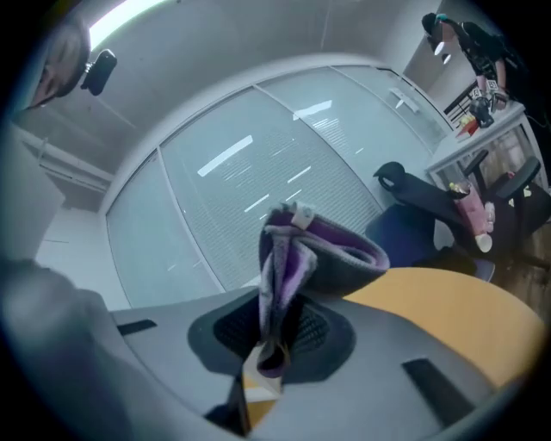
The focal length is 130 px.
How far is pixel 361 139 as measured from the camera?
801 millimetres

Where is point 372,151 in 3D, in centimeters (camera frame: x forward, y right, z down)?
(78.1, 71.8, -52.3)

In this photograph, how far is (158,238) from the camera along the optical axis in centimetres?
76.2

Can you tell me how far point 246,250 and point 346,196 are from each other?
68.0cm

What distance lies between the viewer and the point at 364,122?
83.3 cm

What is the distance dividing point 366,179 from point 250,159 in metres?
0.787

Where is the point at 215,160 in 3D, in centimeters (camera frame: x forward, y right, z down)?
(83.2, -43.8, -42.9)

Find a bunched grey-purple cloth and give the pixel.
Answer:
(297, 259)

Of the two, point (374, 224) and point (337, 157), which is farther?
point (337, 157)

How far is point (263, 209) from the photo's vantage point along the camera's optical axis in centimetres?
75.5

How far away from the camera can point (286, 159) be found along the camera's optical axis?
31.40 inches

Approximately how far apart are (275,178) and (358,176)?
55.0cm

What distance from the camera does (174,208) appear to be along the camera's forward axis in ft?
2.591

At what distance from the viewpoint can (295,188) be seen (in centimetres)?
76.3

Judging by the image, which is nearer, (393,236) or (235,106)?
(393,236)

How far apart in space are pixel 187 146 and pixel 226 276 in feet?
3.509

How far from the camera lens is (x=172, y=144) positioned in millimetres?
900

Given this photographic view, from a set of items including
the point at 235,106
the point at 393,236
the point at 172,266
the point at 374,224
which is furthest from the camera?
the point at 235,106
